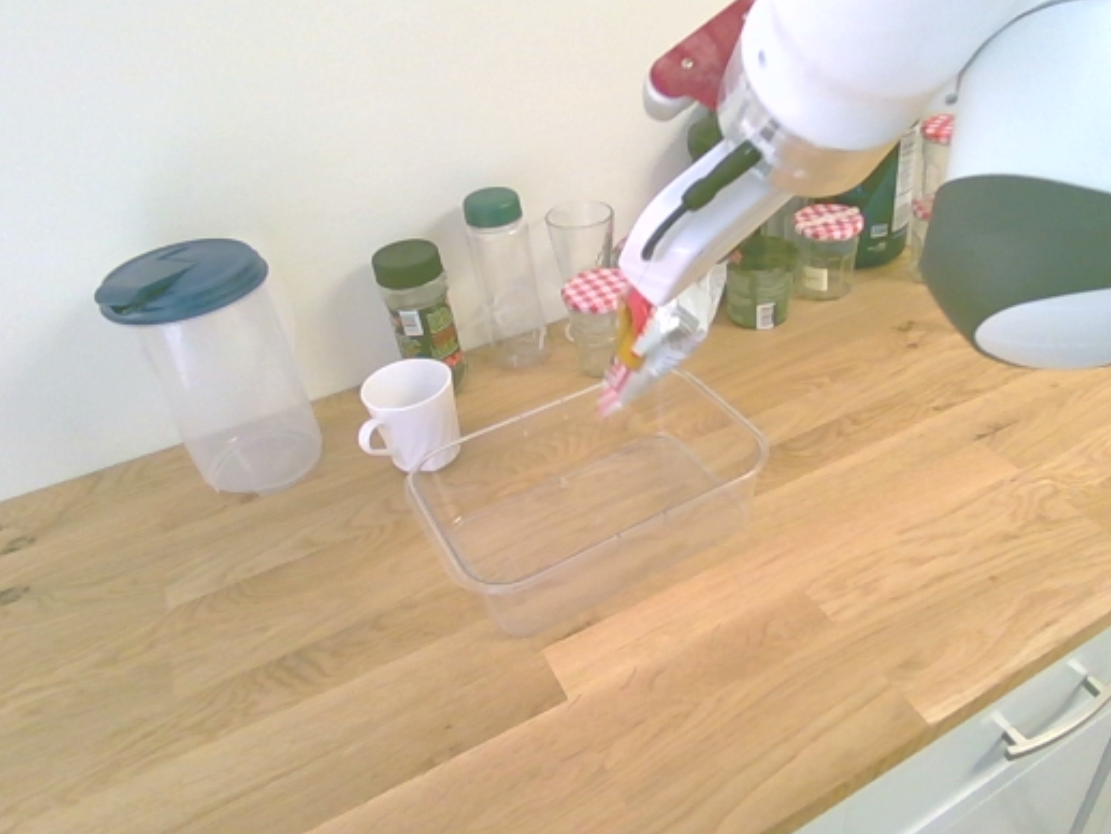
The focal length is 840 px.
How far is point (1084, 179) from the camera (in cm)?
27.0
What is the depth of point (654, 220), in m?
0.40
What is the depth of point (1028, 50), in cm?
29.7
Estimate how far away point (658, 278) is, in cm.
42.9
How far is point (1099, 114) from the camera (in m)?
0.28
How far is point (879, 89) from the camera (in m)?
0.32
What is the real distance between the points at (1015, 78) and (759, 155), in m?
0.12
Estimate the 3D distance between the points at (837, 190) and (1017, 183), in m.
0.13
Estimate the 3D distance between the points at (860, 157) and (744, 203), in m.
0.06
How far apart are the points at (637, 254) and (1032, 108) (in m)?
0.20
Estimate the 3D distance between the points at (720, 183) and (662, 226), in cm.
3.4
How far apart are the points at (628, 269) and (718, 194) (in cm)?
7.2
